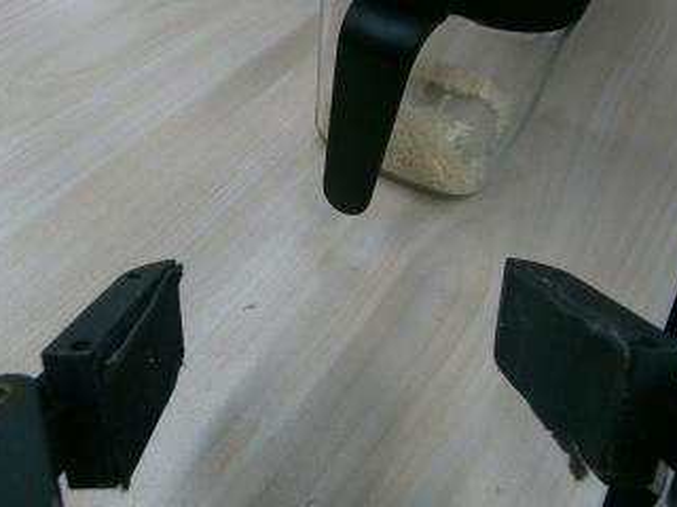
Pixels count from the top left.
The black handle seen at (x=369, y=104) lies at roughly 11.5cm from the camera.
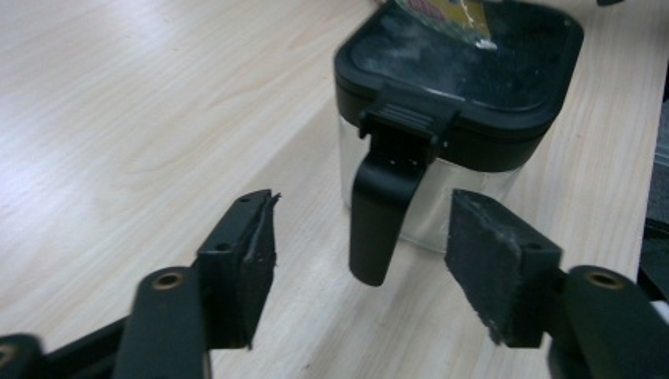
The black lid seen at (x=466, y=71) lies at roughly 10.9cm from the camera.
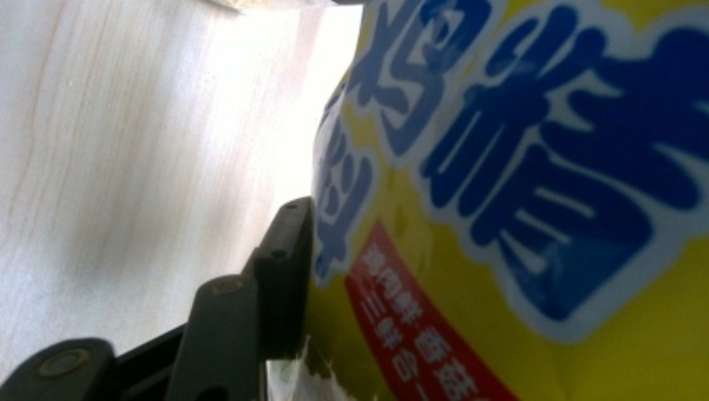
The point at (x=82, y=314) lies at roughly 16.0cm from the camera.
